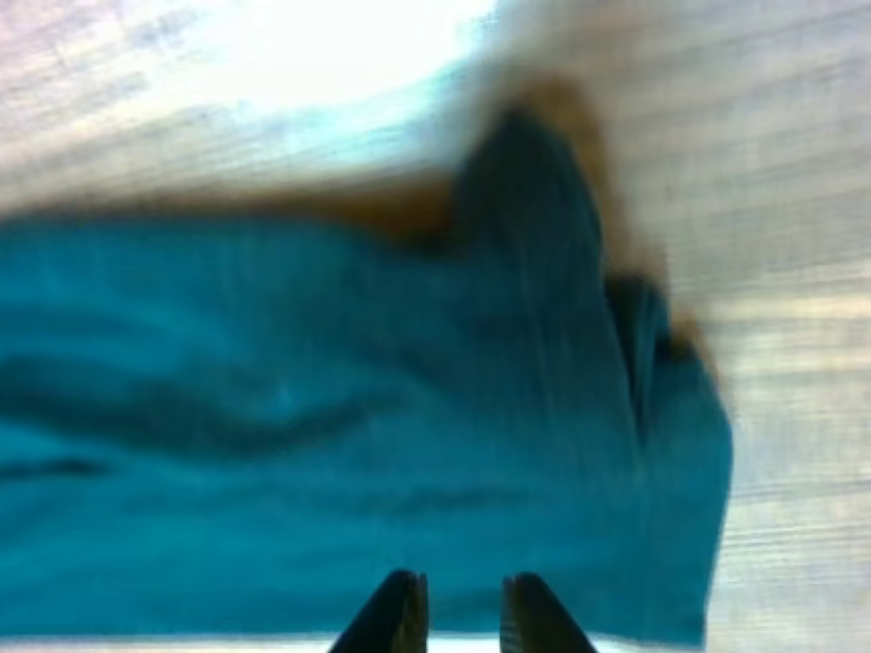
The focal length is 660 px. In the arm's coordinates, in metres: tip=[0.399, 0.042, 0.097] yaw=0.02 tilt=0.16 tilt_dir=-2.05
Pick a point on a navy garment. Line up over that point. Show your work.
Navy garment: pixel (174, 419)
Going straight down, the gripper lands at: (492, 299)
Error right in the picture ≈ -0.101 m
Error up in the picture ≈ -0.050 m
Picture right, in the arm's axes = (cos(yaw), sin(yaw)) = (cos(0.02), sin(0.02)) = (1.000, 0.020)
Picture up, in the arm's axes = (-sin(yaw), cos(yaw)) = (-0.020, 1.000)
Move = error right · picture right + error up · picture up = -0.101 · (1.000, 0.020) + (-0.050) · (-0.020, 1.000) = (-0.100, -0.052) m
Goal = tip + move = (0.399, 0.042) + (-0.100, -0.052) = (0.299, -0.010) m
Length of the move = √((-0.100)² + (-0.052)²) = 0.113 m
Lined up to begin with (within 0.02 m)? 0.113 ≥ 0.02, so no
